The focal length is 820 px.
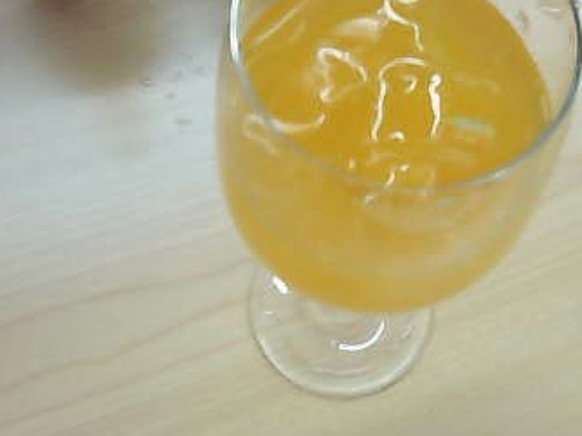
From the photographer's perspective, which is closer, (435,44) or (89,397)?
(435,44)

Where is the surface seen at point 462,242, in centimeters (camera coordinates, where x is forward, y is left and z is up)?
(16.2, -3.4, -0.5)

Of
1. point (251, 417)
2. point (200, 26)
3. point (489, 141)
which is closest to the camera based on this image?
point (489, 141)

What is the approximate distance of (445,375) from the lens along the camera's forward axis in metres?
0.323

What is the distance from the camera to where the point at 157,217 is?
13.68 inches

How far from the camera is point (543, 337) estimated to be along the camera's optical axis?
328 mm

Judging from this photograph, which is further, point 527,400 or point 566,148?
point 566,148

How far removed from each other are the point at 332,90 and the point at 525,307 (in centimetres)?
18.9

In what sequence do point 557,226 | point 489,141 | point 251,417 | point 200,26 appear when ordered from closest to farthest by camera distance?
point 489,141 < point 251,417 < point 557,226 < point 200,26

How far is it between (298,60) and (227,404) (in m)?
0.180

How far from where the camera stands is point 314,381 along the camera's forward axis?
322mm

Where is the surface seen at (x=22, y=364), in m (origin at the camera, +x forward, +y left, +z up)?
(0.326, 0.104, -0.057)

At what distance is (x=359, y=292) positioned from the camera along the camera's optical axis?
0.180 m

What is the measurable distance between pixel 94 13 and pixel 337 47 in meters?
0.234

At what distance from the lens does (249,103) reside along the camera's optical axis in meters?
0.153

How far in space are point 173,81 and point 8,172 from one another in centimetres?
8.0

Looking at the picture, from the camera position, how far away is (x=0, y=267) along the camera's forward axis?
1.115 feet

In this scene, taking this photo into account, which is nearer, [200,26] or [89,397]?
[89,397]

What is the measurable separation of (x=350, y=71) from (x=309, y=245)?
40mm

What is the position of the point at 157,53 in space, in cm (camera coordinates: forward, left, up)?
(37.5, 6.1, 7.5)

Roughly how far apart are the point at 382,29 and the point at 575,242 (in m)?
0.199

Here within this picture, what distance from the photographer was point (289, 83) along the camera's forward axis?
0.581 feet

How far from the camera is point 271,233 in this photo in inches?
6.94
